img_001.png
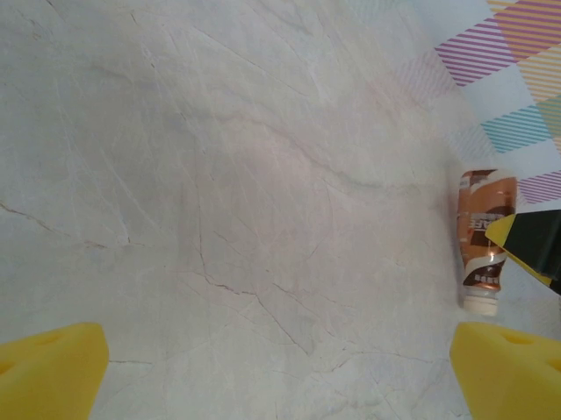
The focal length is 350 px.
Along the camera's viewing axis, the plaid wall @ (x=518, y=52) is 499mm out.
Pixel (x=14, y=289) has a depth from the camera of 133mm.
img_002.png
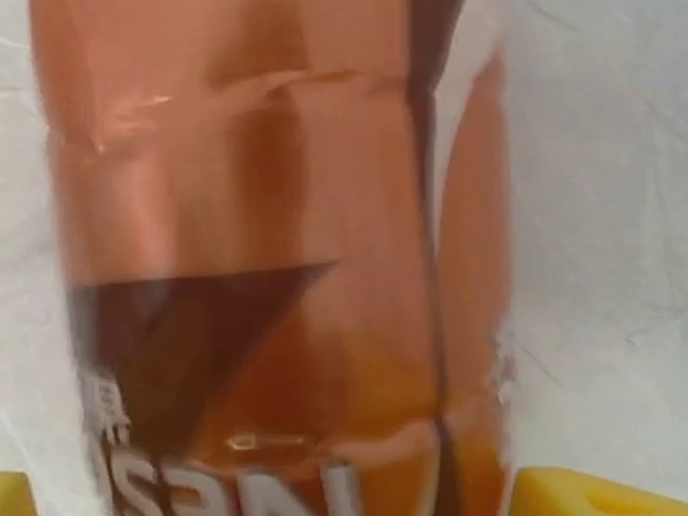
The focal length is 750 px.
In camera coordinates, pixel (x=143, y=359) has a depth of 78mm.
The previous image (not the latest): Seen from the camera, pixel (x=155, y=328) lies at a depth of 167mm.
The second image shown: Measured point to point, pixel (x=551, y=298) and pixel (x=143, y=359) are 83mm apart.
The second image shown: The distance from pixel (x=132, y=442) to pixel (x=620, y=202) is 97mm.
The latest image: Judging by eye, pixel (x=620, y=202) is 137mm from the camera.
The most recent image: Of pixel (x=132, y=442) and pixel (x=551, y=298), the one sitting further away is pixel (x=551, y=298).
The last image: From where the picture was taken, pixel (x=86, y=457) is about 138mm away.
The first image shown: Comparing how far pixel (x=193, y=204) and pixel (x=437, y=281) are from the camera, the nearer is pixel (x=193, y=204).
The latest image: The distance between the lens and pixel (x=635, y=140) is 137mm.
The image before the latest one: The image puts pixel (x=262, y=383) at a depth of 201mm.
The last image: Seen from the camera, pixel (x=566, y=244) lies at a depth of 138mm.
